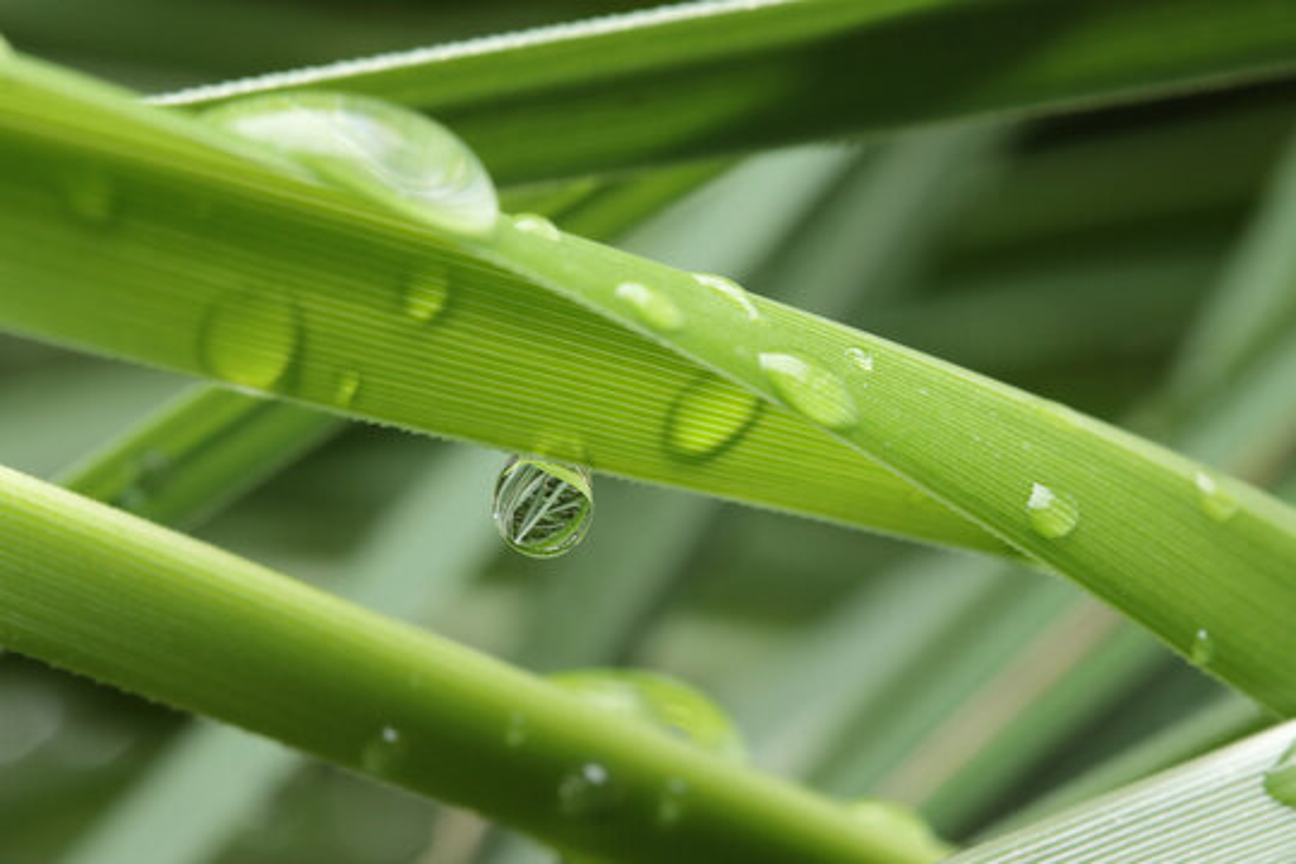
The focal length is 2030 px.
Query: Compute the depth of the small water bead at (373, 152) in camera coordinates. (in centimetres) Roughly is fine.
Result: 7 cm
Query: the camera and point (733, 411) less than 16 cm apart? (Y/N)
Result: Y
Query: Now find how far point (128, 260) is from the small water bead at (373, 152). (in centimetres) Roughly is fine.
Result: 1 cm
